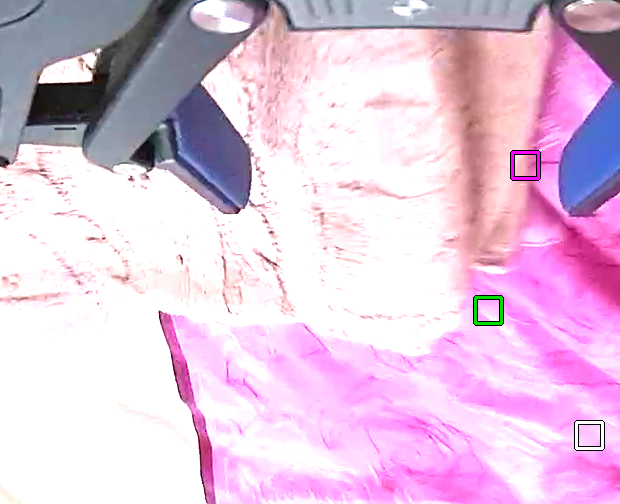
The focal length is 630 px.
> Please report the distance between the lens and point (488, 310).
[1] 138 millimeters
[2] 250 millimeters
2
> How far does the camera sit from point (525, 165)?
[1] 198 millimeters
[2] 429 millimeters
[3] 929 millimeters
1
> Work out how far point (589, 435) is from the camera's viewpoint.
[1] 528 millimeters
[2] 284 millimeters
2
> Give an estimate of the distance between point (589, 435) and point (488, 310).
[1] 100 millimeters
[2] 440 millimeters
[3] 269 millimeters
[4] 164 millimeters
1
